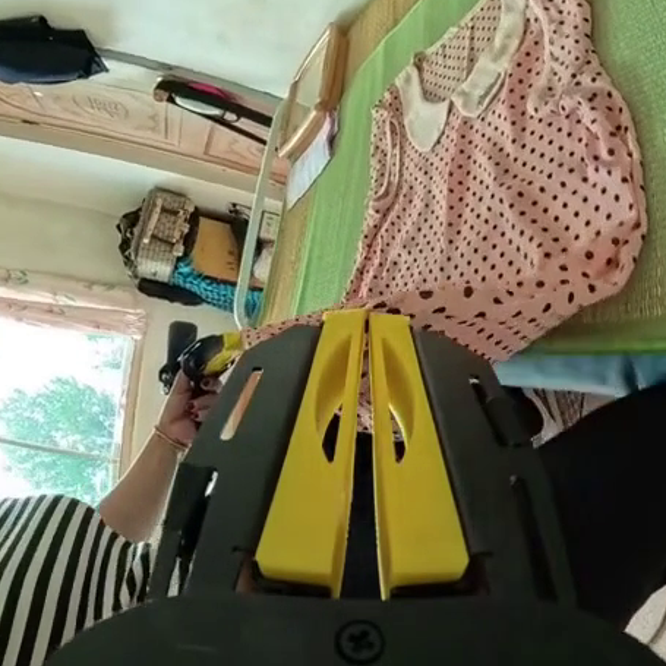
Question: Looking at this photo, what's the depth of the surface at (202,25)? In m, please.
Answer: 1.048

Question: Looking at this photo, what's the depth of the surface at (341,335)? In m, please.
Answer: 0.108

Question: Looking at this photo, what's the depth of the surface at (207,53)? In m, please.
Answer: 1.179

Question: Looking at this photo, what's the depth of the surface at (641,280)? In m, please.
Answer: 0.243

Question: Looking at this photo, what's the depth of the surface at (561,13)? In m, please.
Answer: 0.320

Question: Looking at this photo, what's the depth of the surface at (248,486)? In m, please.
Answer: 0.071

